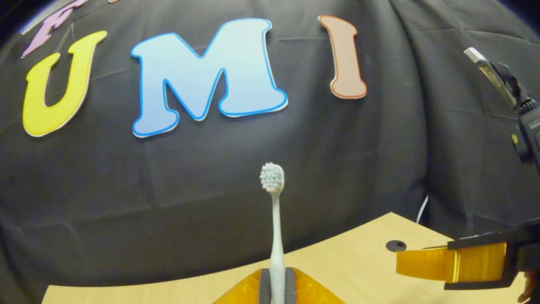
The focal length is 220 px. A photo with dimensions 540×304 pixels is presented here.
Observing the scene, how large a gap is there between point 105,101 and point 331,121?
2.106 ft

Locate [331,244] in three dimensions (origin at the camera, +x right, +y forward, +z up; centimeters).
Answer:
(19.1, 57.1, -31.7)

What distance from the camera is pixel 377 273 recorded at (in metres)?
0.396

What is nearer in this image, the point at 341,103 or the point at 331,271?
the point at 331,271

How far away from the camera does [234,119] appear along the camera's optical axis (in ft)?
1.720

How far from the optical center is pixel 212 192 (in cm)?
51.4

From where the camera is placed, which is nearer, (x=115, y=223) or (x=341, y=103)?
(x=115, y=223)

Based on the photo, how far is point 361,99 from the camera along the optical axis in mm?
645

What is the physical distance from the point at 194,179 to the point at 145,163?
5.33 inches

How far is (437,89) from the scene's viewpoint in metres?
0.698

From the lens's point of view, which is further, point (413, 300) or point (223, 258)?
point (223, 258)

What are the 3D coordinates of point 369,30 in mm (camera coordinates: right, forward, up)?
(385, 649, 575)

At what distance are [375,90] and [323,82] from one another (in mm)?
236

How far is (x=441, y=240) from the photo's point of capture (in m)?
0.458

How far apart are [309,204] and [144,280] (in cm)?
58.3

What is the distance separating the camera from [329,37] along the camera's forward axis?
1.906 ft

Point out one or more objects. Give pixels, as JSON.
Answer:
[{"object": "brush", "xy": [275, 230]}]

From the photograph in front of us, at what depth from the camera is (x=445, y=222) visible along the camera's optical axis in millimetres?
684
